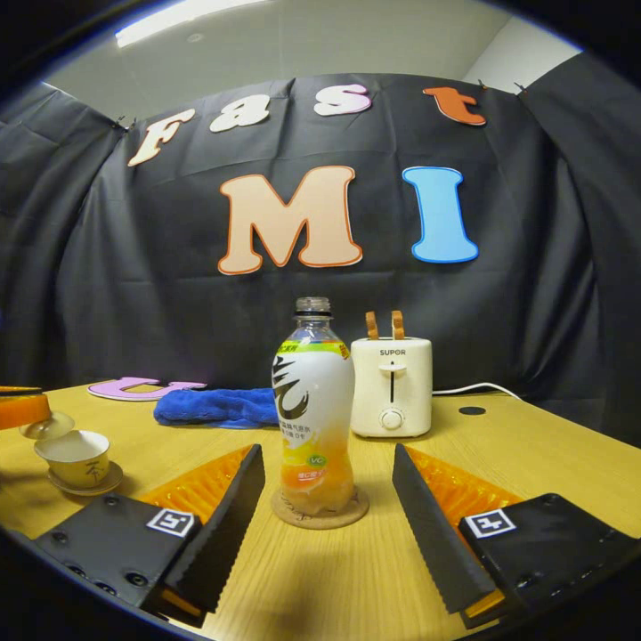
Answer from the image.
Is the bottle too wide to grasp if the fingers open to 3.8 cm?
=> Yes
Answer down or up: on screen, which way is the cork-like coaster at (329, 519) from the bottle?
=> Down
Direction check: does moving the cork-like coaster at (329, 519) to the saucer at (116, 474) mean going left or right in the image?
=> Left
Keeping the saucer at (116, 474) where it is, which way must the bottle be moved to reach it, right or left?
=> Left
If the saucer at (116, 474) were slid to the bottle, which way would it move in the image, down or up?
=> Up
